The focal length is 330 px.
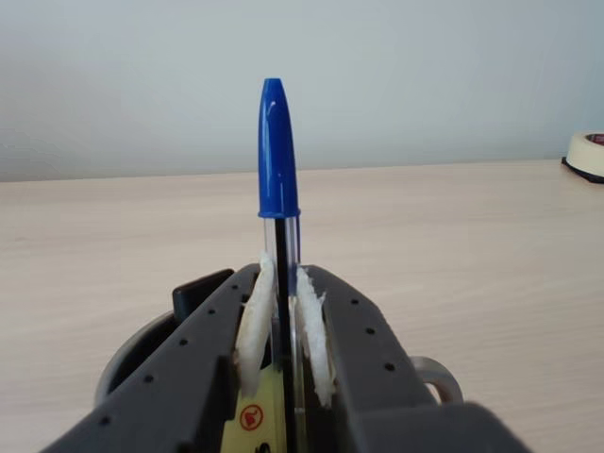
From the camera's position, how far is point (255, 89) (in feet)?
1.749

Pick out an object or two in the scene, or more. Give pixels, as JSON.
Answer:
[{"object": "silver cup", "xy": [127, 354]}, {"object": "blue pen", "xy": [280, 160]}]
